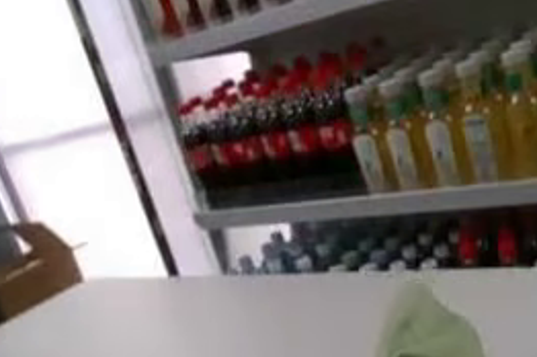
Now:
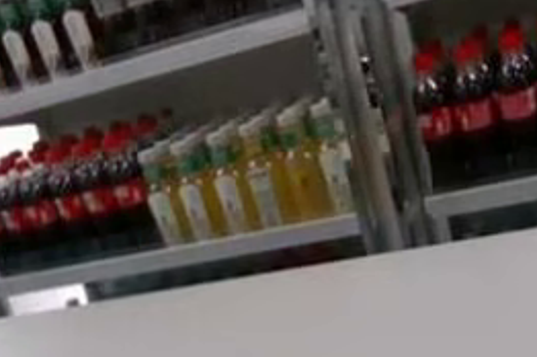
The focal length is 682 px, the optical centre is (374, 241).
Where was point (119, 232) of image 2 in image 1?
[323, 175]
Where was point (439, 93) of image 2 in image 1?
out of view
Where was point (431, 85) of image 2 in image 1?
out of view
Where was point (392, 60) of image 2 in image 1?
out of view
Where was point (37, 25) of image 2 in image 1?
out of view
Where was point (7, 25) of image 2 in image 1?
out of view
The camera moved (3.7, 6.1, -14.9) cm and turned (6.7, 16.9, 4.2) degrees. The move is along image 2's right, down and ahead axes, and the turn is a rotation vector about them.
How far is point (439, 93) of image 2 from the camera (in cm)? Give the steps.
Match in image 1: out of view, so can't triangulate
Estimated depth ≈ 113.6 cm
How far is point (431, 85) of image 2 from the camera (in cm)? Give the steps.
Match in image 1: out of view, so can't triangulate
Estimated depth ≈ 113.3 cm
